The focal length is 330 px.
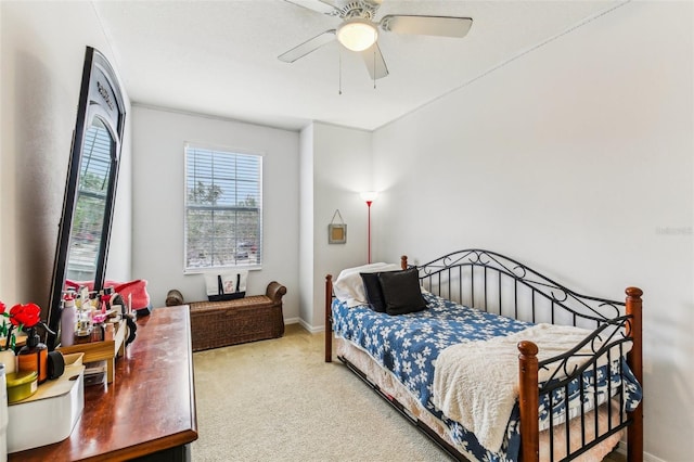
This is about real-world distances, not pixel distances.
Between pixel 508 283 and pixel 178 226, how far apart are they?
3.48 m

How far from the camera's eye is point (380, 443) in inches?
80.2

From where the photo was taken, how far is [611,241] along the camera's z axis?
2037mm

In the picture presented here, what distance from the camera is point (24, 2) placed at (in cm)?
118

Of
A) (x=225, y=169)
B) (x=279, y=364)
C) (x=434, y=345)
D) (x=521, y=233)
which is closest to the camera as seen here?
(x=434, y=345)

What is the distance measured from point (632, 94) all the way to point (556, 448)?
6.52 feet

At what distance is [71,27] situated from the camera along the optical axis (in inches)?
63.8

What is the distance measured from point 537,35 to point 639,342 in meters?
2.03

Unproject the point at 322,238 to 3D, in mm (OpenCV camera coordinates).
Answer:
(-306, 88, 4129)

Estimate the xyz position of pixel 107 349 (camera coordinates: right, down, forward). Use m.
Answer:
(-0.80, 0.40, 1.11)

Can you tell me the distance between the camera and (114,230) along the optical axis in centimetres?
260

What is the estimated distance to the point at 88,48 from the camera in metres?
1.17

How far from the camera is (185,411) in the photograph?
946 millimetres

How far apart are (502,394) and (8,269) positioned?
189 cm

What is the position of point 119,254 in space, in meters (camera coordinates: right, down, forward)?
(-2.01, 0.21, 2.92)

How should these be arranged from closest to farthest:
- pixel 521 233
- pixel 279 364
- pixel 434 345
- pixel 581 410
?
pixel 581 410 < pixel 434 345 < pixel 521 233 < pixel 279 364

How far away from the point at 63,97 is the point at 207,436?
2.06m

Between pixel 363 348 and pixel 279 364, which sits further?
pixel 279 364

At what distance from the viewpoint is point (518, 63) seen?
8.41 feet

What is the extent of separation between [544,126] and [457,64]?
0.85 meters

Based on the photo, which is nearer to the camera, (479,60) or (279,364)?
(479,60)

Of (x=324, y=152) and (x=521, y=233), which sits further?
(x=324, y=152)

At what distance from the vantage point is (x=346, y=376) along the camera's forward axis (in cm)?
292
